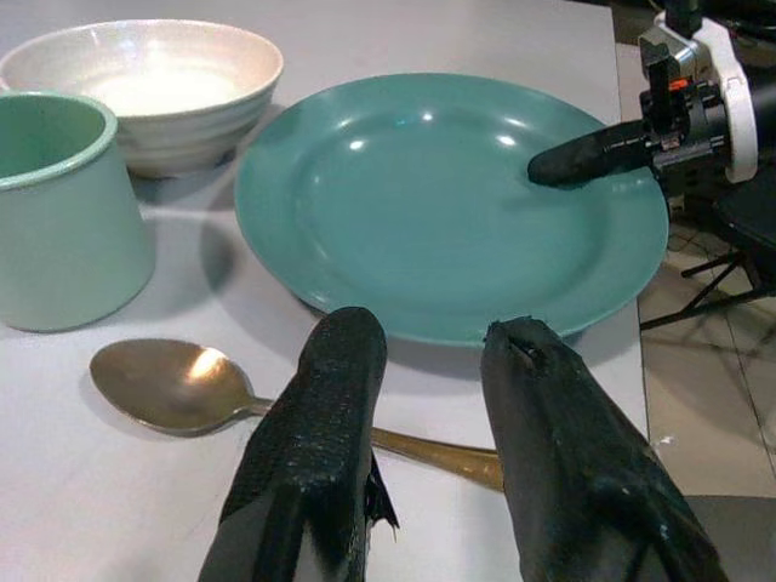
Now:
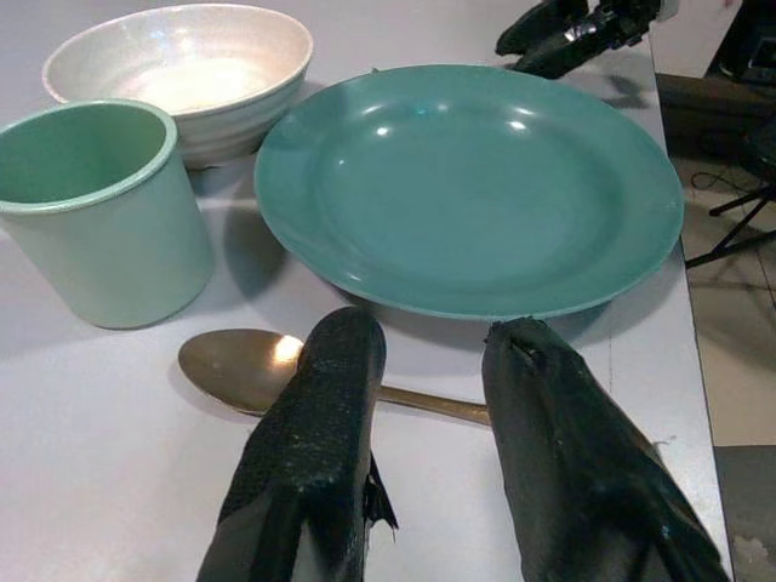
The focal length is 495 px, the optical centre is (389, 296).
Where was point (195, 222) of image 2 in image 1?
[135, 223]
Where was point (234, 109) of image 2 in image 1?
[190, 116]
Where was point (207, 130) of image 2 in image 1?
[161, 135]
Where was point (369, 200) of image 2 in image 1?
[324, 220]
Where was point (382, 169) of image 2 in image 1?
[342, 191]
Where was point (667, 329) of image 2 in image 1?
[618, 368]
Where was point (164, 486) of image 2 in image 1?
[49, 506]
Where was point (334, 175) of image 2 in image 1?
[291, 193]
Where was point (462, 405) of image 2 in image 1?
[395, 434]
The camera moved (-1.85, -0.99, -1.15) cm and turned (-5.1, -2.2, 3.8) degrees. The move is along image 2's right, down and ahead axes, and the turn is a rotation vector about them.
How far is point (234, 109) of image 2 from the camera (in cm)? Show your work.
Match in image 1: (190, 116)
Lens distortion: small
With the camera's turn undone = (190, 116) rotated by (5.1, 2.2, -3.8) degrees = (192, 81)
Shift in x = 192 − 234 = -42 px
Pixels from centre = 192 − 389 = -197 px
Depth = (focal length × move right − pixels from centre × move ahead) / shift = (495 × (-1.85) − (-197) × (-1.15)) / (-42) = (-915.75 − 226.55) / (-42) = -1142.3 / (-42) = 27.2 cm
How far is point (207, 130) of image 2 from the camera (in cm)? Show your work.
Match in image 1: (161, 135)
Lens distortion: small
With the camera's turn undone = (161, 135) rotated by (5.1, 2.2, -3.8) degrees = (165, 103)
Shift in x = 165 − 207 = -42 px
Pixels from centre = 165 − 389 = -224 px
Depth = (focal length × move right − pixels from centre × move ahead) / shift = (495 × (-1.85) − (-224) × (-1.15)) / (-42) = (-915.75 − 257.6) / (-42) = -1173.35 / (-42) = 27.9 cm
